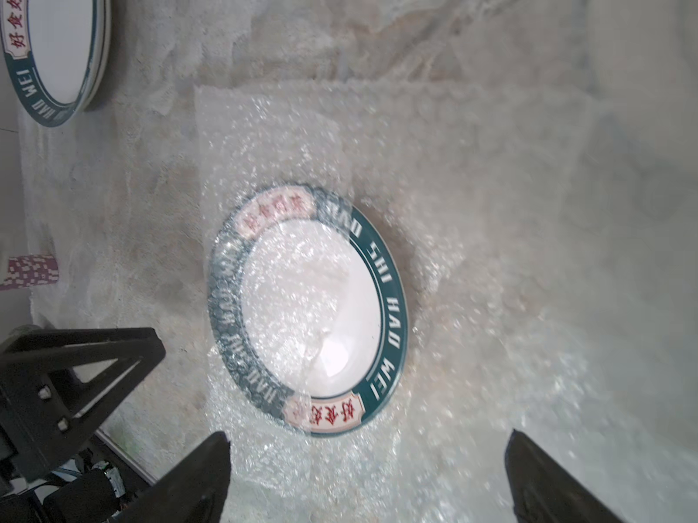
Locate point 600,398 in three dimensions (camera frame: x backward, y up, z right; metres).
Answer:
(-0.149, -0.069, 0.137)

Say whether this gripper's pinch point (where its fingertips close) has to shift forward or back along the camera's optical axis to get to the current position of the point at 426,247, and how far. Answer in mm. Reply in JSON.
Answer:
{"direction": "forward", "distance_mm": 93}

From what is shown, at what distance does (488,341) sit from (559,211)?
3.12 inches

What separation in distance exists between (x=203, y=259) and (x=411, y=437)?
235 mm

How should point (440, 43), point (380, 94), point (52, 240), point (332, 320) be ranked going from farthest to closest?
point (52, 240), point (332, 320), point (380, 94), point (440, 43)

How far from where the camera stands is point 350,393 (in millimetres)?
225

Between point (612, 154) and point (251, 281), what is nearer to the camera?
point (612, 154)

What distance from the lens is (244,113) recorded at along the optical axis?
24.8cm

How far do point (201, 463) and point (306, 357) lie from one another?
0.548 feet

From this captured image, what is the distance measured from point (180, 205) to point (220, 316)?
109mm

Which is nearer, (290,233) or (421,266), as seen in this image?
(421,266)

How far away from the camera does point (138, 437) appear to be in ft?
1.289

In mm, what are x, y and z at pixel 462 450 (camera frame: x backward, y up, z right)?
(-188, -118, 76)

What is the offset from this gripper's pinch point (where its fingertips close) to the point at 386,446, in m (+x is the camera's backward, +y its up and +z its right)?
(-0.123, -0.077, 0.022)

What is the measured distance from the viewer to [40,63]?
1.174ft

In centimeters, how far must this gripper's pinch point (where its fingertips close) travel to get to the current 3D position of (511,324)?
11.7

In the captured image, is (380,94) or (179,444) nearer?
(380,94)

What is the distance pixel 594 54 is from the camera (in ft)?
0.453

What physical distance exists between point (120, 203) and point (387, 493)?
388mm

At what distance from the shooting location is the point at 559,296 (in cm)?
15.4

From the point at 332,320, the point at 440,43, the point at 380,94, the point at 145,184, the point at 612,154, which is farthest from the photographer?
the point at 145,184

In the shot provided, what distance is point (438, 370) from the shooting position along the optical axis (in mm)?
191

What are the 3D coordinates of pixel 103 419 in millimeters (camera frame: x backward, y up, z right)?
(-219, -106, -175)

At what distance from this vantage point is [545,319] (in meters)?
0.158

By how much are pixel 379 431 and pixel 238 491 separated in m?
0.193

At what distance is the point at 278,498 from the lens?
0.917 feet

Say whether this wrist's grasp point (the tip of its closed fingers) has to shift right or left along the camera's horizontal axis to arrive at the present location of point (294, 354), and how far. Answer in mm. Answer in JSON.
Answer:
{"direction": "left", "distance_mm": 52}
